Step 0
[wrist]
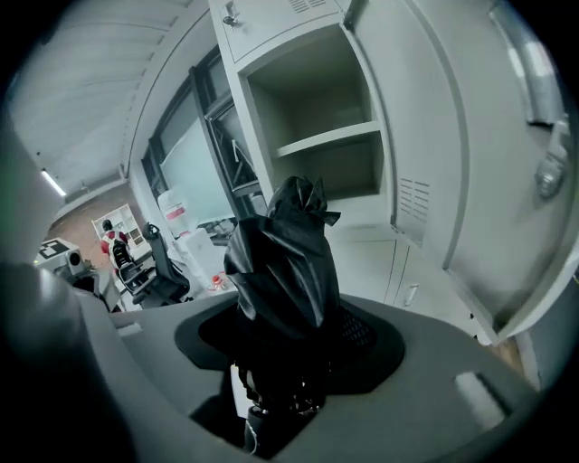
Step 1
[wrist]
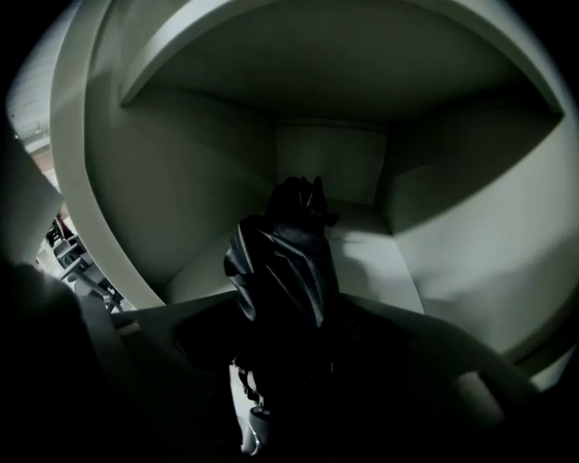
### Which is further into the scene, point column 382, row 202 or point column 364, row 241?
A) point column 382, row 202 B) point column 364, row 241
A) point column 382, row 202

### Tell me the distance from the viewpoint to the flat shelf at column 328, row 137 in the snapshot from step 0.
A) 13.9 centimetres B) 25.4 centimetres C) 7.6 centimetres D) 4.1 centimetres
B) 25.4 centimetres

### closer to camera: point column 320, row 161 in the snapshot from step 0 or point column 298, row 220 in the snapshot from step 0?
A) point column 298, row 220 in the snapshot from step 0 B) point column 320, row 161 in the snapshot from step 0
A) point column 298, row 220 in the snapshot from step 0

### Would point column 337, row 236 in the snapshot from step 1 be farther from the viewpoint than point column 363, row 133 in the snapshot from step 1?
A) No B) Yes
A) No

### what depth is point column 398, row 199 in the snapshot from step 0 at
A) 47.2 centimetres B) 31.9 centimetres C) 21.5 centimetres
C) 21.5 centimetres

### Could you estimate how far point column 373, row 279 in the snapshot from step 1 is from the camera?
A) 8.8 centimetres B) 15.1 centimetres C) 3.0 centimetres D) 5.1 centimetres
B) 15.1 centimetres

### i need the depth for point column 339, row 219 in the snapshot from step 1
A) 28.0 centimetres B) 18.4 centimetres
A) 28.0 centimetres

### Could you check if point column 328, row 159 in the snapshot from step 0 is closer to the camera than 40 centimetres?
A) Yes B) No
B) No

